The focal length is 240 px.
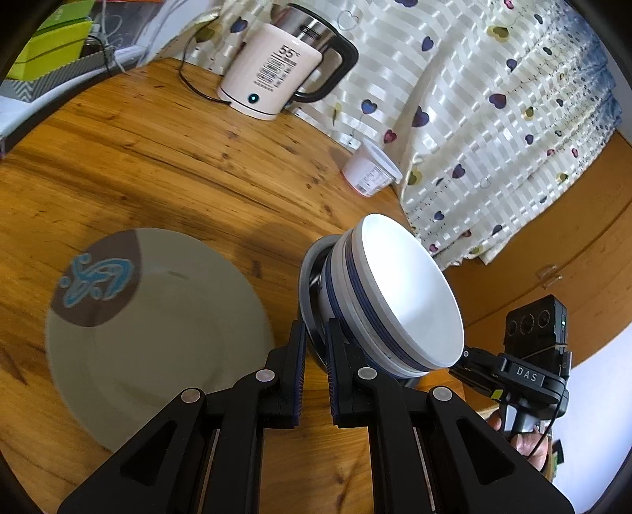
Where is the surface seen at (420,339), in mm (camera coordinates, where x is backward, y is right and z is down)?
(-112, 55, 38)

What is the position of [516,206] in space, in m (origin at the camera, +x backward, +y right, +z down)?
(-0.742, 0.857, -0.247)

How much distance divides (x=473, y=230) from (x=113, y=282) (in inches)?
45.22

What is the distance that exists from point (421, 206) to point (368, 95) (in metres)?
0.536

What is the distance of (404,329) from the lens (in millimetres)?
107

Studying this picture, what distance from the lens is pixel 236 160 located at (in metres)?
0.293

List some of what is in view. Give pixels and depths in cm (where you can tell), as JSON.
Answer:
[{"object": "metal bowl", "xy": [310, 285], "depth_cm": 14.0}, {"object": "kettle", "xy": [277, 75], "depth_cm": 33.1}, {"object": "table", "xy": [166, 166], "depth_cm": 21.2}, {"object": "stacked bowls", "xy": [387, 293]}, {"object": "plate", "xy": [158, 336], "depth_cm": 12.3}]

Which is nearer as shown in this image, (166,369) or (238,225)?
(166,369)

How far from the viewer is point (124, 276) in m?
0.119

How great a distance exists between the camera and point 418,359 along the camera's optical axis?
111 mm

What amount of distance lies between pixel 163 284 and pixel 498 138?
106.2 cm

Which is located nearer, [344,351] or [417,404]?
[417,404]

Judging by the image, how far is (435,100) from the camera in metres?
0.481

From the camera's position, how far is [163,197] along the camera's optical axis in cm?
19.4

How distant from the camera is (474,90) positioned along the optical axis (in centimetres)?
42.3

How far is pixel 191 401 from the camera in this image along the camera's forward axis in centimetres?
6.1

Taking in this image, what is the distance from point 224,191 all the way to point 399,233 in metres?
0.192

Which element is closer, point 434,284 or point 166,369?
point 166,369
